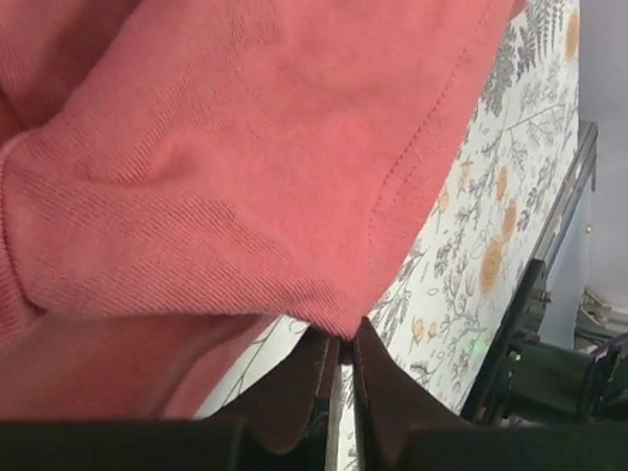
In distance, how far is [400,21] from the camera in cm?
15.1

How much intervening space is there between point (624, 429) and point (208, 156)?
8.9 centimetres

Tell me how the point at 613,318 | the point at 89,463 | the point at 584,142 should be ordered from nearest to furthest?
the point at 89,463, the point at 584,142, the point at 613,318

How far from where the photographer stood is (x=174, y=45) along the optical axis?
102 mm

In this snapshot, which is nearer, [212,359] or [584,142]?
[212,359]

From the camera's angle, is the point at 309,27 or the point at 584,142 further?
the point at 584,142

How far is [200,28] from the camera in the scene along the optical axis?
0.345 ft

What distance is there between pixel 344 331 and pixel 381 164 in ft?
0.163

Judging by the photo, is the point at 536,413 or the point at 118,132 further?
the point at 536,413

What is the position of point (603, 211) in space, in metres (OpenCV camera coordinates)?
(0.335, -0.028, 0.622)

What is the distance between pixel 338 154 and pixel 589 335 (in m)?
0.668

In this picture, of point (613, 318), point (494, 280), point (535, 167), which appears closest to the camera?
point (494, 280)

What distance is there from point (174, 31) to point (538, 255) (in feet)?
1.409

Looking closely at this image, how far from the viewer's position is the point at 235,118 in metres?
0.115

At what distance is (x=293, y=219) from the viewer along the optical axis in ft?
0.397

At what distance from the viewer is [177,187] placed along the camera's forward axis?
0.099 metres

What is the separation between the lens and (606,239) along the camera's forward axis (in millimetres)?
646

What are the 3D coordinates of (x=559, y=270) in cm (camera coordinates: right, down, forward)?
(24.8, 3.6, 54.4)

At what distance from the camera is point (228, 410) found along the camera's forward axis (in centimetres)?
8.3

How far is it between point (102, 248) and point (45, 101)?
3.5 cm

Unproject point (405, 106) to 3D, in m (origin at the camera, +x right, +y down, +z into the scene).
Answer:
(0.025, -0.036, 0.154)

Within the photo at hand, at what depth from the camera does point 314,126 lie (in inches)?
5.27

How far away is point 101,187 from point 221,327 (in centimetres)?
6.7
